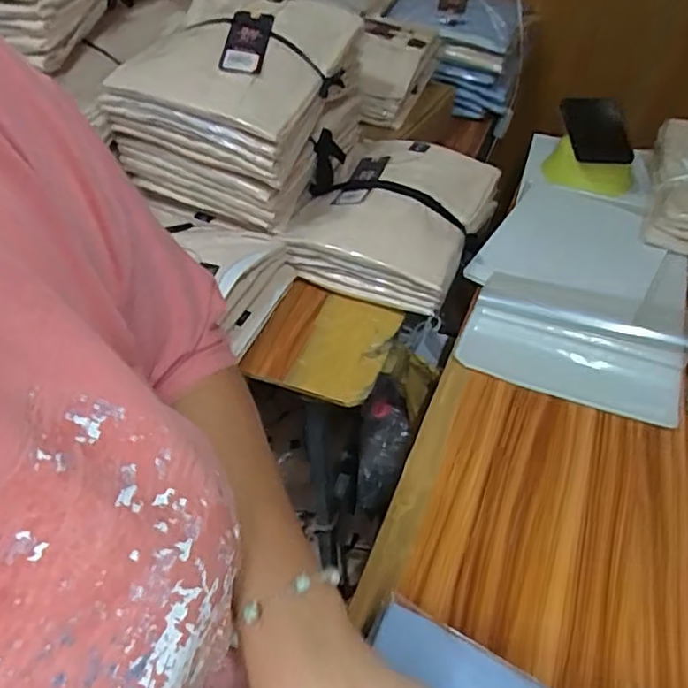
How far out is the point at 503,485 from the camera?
590 millimetres

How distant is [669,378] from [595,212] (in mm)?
330

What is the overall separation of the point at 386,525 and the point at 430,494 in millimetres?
55

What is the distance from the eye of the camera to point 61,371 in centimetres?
19.1

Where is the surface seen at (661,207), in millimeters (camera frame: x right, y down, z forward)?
(422, -182, 811)

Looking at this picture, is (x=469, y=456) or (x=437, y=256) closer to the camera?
(x=469, y=456)

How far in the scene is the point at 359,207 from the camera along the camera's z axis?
735 mm

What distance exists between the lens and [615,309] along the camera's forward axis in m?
0.687

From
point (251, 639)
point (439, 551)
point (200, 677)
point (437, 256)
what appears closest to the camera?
point (200, 677)

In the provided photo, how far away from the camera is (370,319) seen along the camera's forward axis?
2.411 feet

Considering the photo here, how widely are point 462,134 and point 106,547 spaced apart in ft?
3.523

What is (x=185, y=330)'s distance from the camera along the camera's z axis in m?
0.338

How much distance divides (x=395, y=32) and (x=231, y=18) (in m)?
0.325

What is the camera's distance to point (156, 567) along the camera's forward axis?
204mm

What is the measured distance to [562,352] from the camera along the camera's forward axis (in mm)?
703

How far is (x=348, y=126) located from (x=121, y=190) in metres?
0.628

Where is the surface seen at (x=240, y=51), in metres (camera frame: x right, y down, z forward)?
(-0.113, -0.320, 0.667)

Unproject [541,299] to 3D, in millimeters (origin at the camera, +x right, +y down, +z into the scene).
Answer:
(231, -52, 711)

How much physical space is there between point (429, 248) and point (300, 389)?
0.715 feet

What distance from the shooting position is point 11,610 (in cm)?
17.6

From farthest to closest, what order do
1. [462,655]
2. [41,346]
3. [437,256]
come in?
[437,256]
[462,655]
[41,346]

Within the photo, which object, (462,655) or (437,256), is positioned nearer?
(462,655)

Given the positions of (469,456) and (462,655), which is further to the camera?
(469,456)
